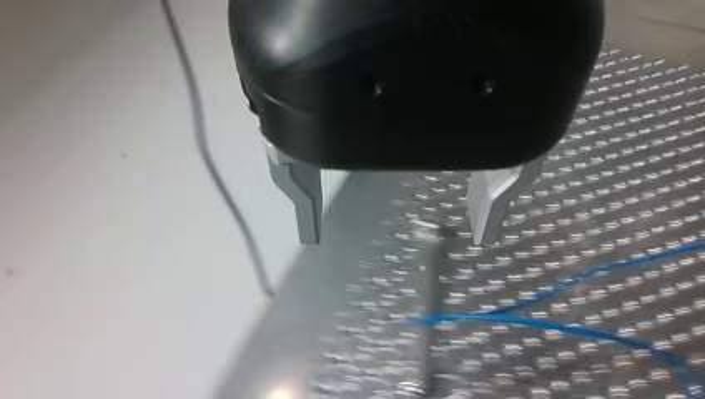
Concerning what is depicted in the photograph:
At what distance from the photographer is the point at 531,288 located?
333 millimetres

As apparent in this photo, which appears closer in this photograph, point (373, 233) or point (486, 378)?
point (486, 378)

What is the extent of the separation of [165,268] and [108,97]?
8.24 inches

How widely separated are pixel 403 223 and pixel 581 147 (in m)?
0.163

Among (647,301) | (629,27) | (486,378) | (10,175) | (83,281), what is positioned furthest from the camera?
(629,27)

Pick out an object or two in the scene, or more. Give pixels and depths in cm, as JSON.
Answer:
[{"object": "post", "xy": [429, 331], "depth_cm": 31.9}]

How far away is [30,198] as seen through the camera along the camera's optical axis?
0.401 metres

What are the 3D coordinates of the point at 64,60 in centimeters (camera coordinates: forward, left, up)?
(50.7, 29.4, 15.5)

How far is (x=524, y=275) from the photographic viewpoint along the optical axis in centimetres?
34.0

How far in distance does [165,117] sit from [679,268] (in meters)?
0.420

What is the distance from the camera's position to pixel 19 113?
462 millimetres

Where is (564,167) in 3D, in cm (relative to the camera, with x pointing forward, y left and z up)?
(39.5, -16.1, 3.8)

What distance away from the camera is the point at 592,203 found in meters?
0.373

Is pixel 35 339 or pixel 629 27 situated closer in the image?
pixel 35 339

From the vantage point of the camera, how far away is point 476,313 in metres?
0.325

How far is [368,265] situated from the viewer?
350 millimetres

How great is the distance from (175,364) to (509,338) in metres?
0.208

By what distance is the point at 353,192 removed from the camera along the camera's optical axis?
39.0cm
